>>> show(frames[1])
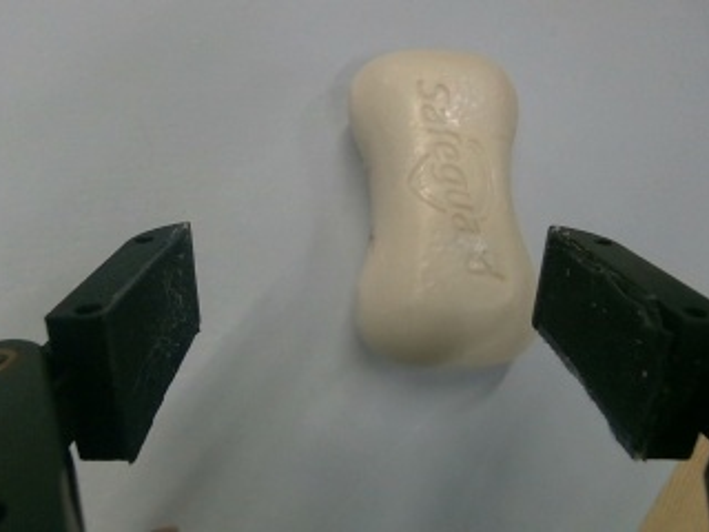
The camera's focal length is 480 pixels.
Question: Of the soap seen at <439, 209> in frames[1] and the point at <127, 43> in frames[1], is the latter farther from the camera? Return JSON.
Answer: {"estimate": true}

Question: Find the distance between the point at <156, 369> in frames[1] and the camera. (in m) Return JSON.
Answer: {"estimate_m": 0.084}

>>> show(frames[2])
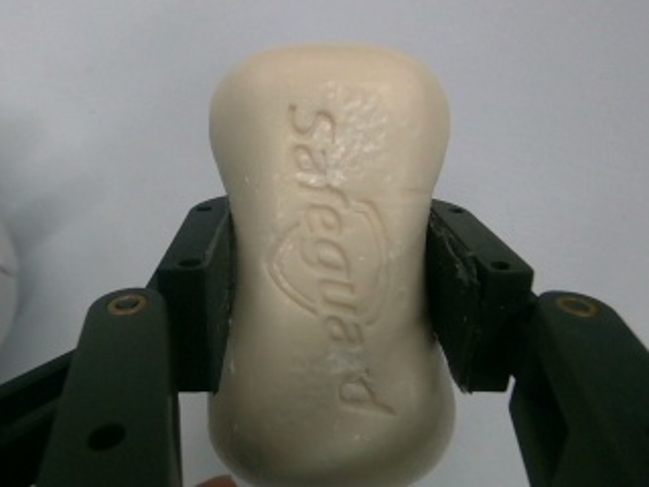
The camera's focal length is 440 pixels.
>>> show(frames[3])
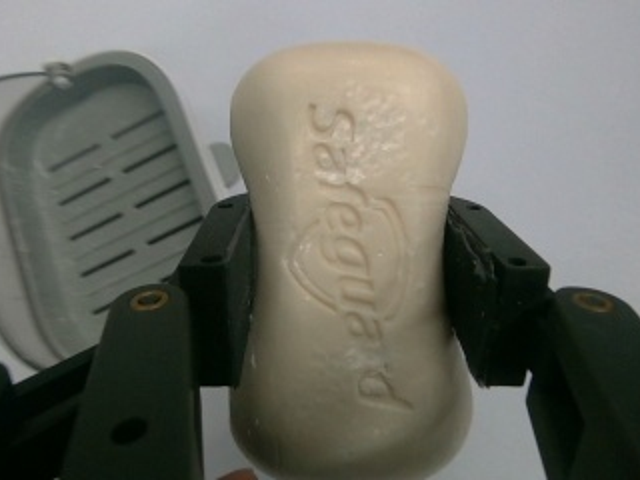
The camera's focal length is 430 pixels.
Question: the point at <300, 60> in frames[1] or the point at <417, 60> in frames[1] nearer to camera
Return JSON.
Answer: {"estimate": "point at <417, 60> in frames[1]"}

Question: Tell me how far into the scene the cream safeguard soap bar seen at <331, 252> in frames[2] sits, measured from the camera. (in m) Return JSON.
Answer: {"estimate_m": 0.076}

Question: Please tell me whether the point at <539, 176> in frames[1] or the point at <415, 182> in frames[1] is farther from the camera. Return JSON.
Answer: {"estimate": "point at <539, 176> in frames[1]"}

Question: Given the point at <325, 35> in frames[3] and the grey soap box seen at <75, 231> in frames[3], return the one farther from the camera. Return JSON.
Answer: {"estimate": "point at <325, 35> in frames[3]"}

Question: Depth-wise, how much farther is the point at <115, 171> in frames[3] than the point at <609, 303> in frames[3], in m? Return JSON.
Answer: {"estimate_m": 0.104}

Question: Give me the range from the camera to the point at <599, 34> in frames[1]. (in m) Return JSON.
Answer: {"estimate_m": 0.188}

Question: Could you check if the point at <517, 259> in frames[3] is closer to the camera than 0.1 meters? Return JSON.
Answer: {"estimate": true}

